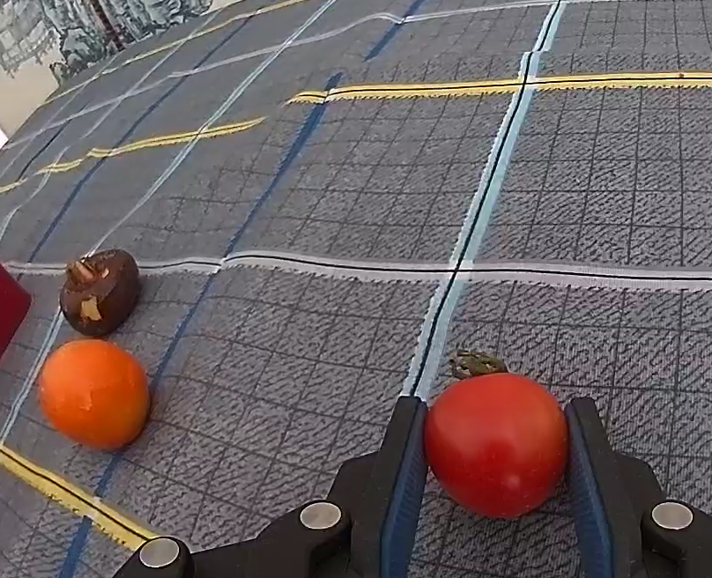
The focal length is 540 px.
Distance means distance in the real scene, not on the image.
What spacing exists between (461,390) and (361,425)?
0.147 ft

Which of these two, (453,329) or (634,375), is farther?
(453,329)

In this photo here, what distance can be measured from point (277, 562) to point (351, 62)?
0.970 ft

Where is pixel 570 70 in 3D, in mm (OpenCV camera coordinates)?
(95, -102, 222)

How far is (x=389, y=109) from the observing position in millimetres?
253

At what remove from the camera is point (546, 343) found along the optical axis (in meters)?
0.14

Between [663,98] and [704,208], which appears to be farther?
[663,98]

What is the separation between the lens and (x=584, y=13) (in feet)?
0.84

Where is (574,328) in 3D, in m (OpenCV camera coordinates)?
(0.060, 0.011, 0.140)

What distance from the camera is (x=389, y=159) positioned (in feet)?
0.74

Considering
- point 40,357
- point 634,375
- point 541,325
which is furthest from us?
point 40,357

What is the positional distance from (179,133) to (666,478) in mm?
341

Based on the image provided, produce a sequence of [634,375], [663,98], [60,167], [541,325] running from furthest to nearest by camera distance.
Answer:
[60,167], [663,98], [541,325], [634,375]

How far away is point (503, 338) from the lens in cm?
14.7

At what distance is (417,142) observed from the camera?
0.23 metres

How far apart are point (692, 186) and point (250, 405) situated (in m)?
0.16

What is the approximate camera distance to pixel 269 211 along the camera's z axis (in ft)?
0.77

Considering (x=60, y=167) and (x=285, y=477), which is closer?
(x=285, y=477)

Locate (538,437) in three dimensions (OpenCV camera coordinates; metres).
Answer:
(0.036, 0.030, 0.102)

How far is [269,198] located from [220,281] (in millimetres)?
47

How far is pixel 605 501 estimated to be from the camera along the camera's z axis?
0.256 feet

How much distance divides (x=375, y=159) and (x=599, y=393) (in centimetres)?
14.3

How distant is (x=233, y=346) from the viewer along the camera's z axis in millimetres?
189
